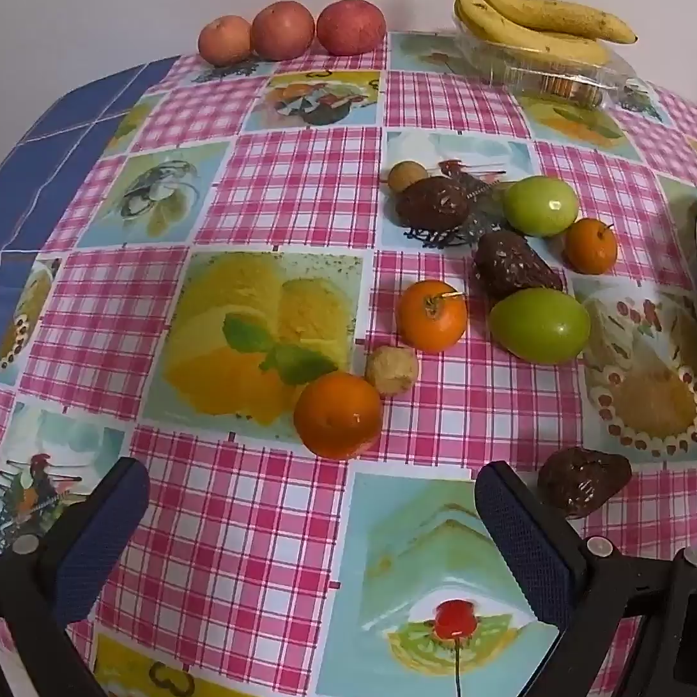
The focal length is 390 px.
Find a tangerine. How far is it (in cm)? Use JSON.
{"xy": [591, 243], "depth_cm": 18.2}
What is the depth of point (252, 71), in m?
0.37
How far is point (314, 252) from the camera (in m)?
0.24
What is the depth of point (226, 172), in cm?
28.8
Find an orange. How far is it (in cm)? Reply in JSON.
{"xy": [339, 407], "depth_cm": 16.4}
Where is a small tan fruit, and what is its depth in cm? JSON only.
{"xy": [392, 367], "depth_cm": 17.8}
